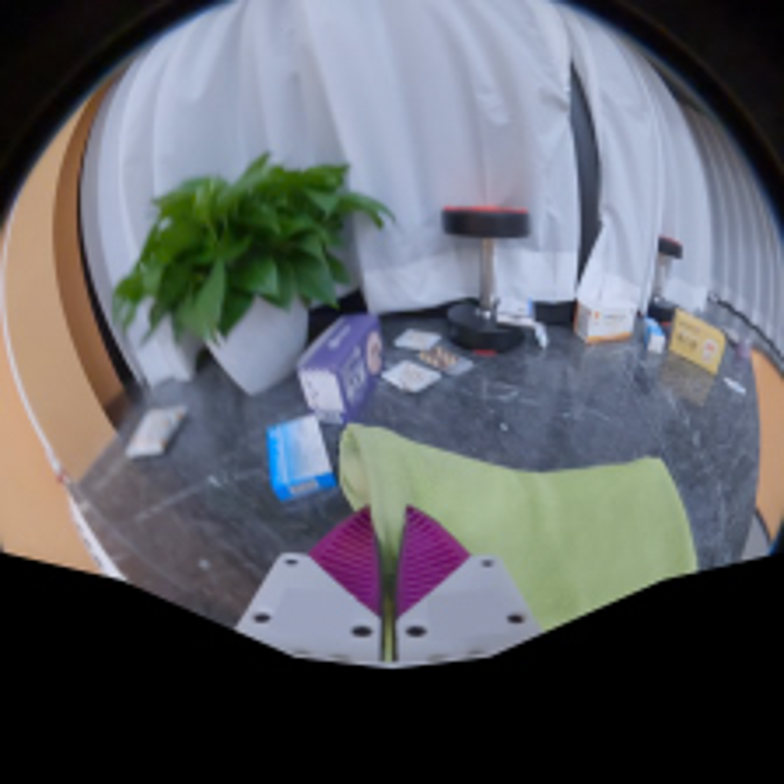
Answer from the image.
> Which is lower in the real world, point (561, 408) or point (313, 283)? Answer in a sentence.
It's point (561, 408).
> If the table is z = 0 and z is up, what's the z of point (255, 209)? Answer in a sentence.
Its height is 0.302 meters.
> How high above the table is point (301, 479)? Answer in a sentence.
Its height is 0.023 meters.
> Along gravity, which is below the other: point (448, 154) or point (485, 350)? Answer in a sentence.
It's point (485, 350).
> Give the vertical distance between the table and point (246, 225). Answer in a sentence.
Its height is 0.285 meters.
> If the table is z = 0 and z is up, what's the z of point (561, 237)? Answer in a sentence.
Its height is 0.209 meters.
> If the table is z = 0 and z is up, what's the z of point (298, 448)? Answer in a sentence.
Its height is 0.025 meters.
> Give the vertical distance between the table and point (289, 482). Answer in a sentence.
It's 0.023 meters up.
